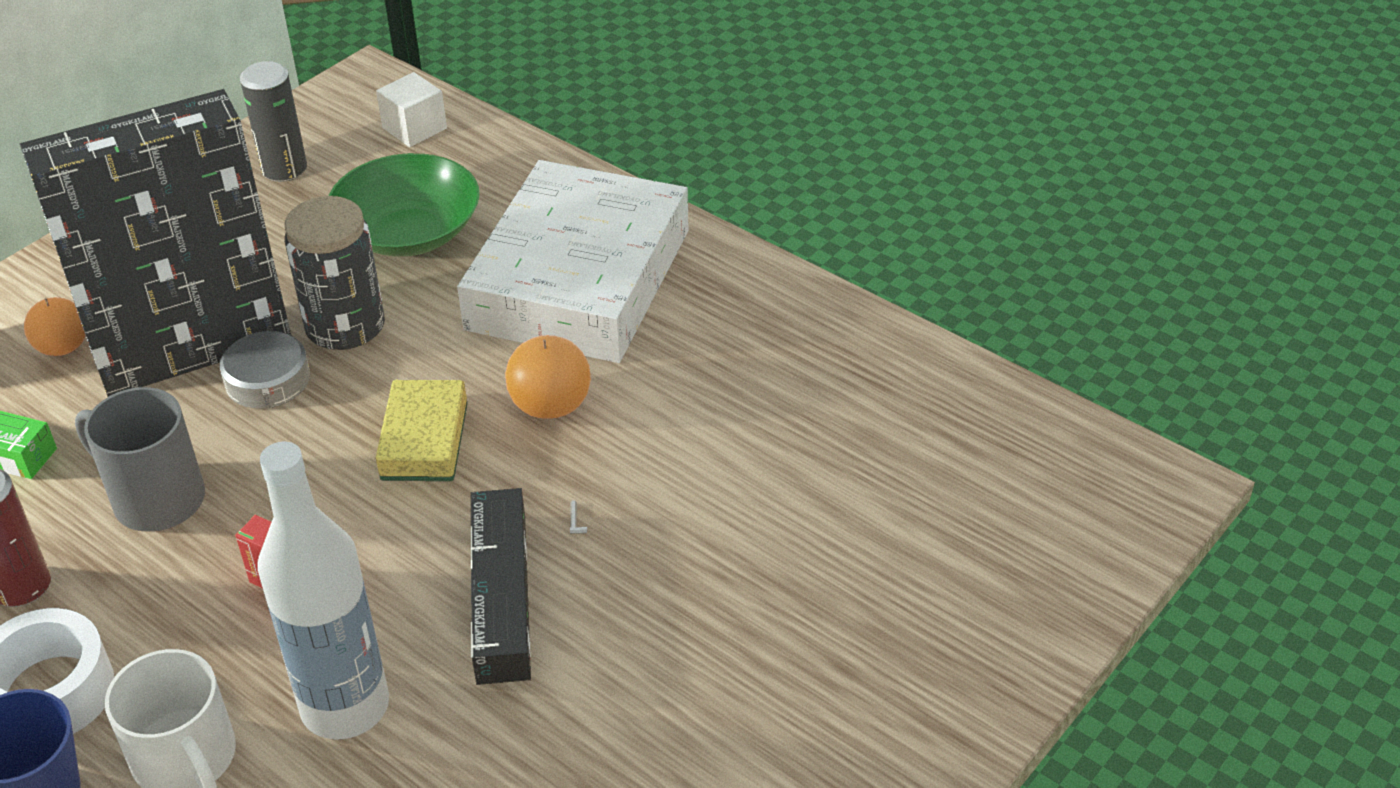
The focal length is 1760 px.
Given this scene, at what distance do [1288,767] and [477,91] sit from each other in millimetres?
2091

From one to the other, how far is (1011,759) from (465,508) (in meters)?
0.556

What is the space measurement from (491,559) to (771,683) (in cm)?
27.1

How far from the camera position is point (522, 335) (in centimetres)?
181.3

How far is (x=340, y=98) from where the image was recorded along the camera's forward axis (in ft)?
7.043

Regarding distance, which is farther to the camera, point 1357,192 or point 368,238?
point 1357,192

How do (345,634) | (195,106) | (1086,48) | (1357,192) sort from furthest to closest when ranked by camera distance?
(1086,48)
(1357,192)
(195,106)
(345,634)

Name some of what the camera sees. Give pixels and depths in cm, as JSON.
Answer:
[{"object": "mug", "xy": [149, 473], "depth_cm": 159.0}, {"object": "box", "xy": [499, 587], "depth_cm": 153.3}]

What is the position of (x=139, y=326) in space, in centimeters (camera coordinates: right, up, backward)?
(-55.3, 6.7, -173.3)

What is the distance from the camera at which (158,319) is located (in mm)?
1737

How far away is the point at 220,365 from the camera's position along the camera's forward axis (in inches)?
69.15

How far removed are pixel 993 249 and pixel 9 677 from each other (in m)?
2.125

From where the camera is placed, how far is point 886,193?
11.024ft

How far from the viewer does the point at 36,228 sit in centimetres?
218.0

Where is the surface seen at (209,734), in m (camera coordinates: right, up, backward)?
(-0.393, -0.273, -1.409)

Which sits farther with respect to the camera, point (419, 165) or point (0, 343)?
point (419, 165)

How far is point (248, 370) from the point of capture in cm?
174.6

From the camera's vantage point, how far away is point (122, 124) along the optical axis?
5.359 ft
